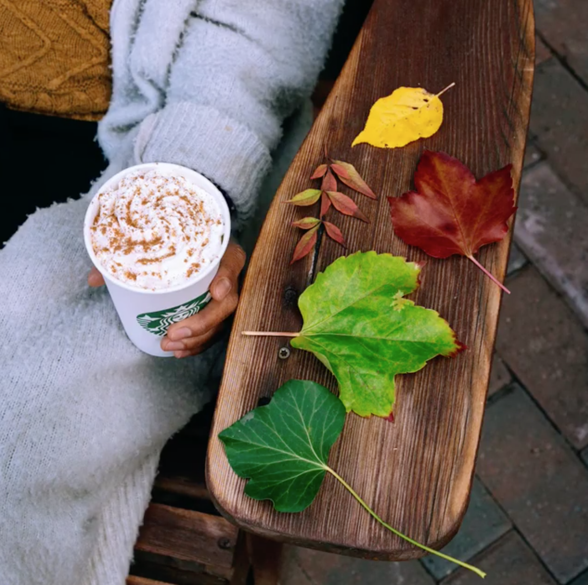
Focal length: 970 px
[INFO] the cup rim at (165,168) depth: 60.8 cm
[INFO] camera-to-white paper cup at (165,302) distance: 60.0 cm
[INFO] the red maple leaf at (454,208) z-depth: 61.9 cm
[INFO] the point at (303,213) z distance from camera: 62.9 cm
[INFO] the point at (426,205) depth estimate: 61.9 cm
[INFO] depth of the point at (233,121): 68.3 cm
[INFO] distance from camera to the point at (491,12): 66.9 cm
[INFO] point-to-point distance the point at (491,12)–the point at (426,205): 15.5 cm
